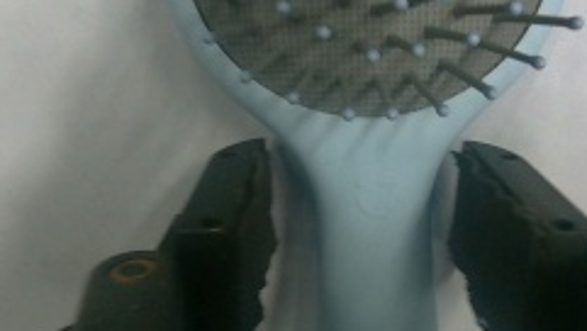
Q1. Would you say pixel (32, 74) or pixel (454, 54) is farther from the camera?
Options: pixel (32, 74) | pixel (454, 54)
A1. pixel (32, 74)

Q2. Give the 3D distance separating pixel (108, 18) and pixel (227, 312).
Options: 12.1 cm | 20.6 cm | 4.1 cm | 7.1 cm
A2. 7.1 cm

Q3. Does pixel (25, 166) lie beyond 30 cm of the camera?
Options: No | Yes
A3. No

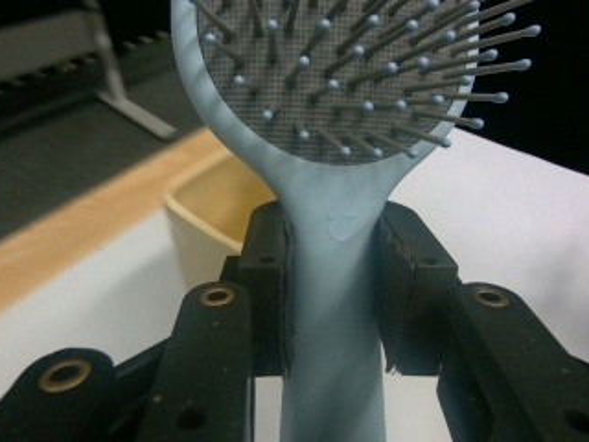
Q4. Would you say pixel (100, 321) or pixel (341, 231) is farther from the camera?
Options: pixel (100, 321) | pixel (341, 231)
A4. pixel (100, 321)

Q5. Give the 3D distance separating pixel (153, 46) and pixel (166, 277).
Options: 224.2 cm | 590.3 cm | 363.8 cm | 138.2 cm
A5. 224.2 cm

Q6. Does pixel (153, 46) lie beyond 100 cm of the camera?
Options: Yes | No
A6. Yes

